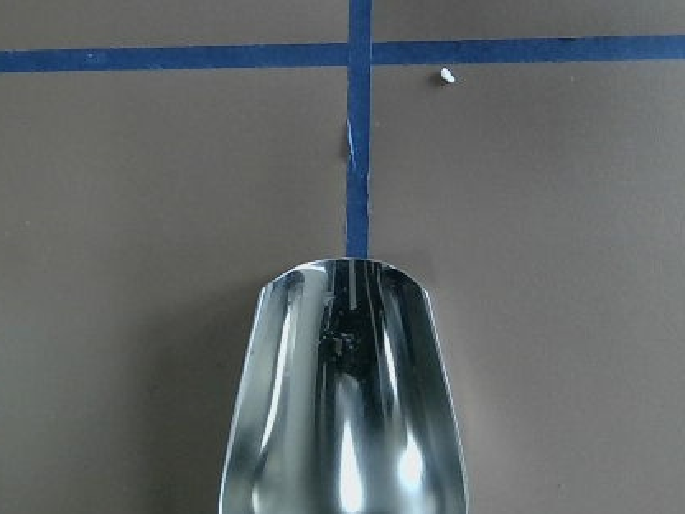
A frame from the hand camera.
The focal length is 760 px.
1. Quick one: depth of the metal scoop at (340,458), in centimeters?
Its depth is about 30.9 cm.
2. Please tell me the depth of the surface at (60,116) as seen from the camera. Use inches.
Estimated at 13.8 in.
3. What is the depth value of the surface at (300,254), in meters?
Approximately 0.339 m.
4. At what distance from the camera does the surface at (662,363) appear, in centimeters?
It's about 32.0 cm away.
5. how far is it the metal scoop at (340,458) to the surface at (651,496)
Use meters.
Roughly 0.134 m in a straight line.
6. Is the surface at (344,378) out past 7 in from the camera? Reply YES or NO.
YES
